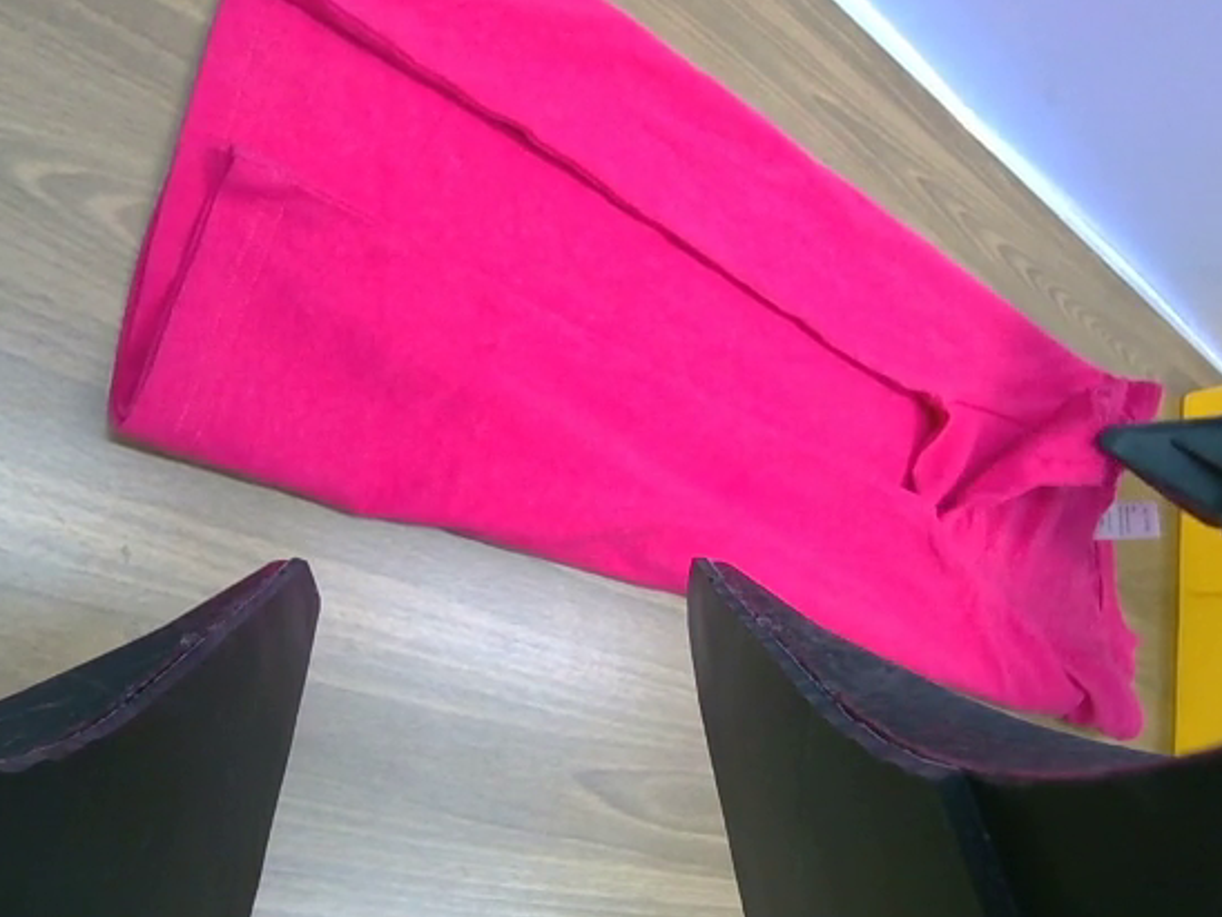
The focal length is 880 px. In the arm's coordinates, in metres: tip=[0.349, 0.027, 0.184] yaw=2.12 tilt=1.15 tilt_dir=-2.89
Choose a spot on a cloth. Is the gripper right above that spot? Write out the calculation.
Cloth: pixel (487, 277)
Where the gripper would land: (246, 604)
Offset right in the image ≈ 0.086 m
Offset up in the image ≈ 0.130 m
Image right, in the arm's axes = (cos(yaw), sin(yaw)) = (cos(2.12), sin(2.12)) = (-0.522, 0.853)
Image up, in the arm's axes = (-sin(yaw), cos(yaw)) = (-0.853, -0.522)
Move = offset right × image right + offset up × image up = 0.086 × (-0.522, 0.853) + 0.130 × (-0.853, -0.522) = (-0.156, 0.005) m
Target = tip + move = (0.349, 0.027) + (-0.156, 0.005) = (0.193, 0.032) m
Length of the move = √((-0.156)² + 0.005²) = 0.156 m
Lined up (within 0.02 m)? 0.156 ≥ 0.02, so no
